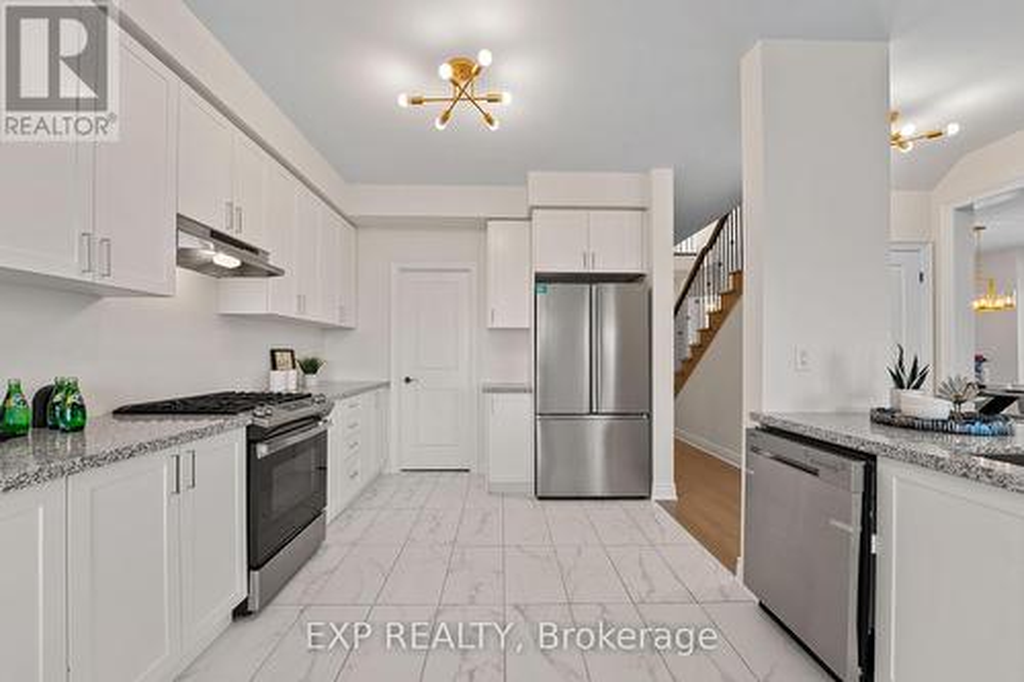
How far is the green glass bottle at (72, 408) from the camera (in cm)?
172.9
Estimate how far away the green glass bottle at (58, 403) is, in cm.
173.3
